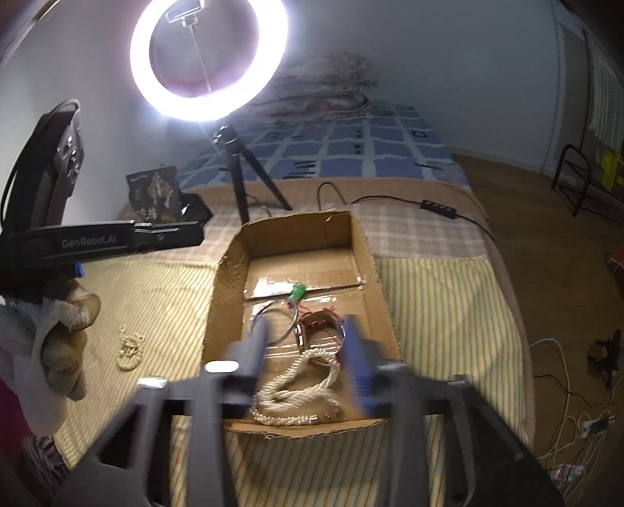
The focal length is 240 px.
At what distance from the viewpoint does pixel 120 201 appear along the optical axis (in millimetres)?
603

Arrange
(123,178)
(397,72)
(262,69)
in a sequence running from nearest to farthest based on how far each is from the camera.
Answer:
(262,69) → (123,178) → (397,72)

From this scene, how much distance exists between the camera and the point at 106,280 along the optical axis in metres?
0.398

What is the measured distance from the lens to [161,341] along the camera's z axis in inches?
11.24

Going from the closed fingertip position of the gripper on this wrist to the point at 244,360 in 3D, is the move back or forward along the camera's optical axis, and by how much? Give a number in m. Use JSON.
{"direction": "back", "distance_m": 0.049}

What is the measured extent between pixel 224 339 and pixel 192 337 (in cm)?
7.9

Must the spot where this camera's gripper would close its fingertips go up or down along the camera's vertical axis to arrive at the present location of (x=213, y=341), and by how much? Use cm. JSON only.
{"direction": "down", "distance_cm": 4.7}

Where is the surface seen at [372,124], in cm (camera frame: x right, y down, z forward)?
(27.1, -56.0, 85.8)

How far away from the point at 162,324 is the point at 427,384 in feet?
1.173

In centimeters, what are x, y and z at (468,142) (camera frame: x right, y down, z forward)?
(109.1, -79.1, 120.9)

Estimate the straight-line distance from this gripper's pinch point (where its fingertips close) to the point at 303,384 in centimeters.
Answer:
13.1

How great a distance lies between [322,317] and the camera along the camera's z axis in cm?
26.4

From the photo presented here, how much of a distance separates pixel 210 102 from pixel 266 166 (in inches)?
15.04

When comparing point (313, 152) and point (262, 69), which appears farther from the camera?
point (313, 152)

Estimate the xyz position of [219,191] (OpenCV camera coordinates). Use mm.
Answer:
(-221, -173, 566)

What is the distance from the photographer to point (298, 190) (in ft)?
1.651

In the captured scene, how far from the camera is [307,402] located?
0.206m

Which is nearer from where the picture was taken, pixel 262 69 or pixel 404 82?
pixel 262 69

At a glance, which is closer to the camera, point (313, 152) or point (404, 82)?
point (313, 152)

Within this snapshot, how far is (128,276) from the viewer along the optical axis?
396 millimetres

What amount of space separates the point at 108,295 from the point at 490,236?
749 mm

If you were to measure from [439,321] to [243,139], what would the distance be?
38.91 inches

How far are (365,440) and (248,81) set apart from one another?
1.450 ft

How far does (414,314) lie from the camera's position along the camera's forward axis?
260 mm

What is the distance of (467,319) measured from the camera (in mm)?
235

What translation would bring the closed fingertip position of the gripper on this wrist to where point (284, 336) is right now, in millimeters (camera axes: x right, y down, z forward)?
(-27, 53, 138)

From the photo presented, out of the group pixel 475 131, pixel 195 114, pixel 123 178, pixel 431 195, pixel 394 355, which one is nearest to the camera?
pixel 394 355
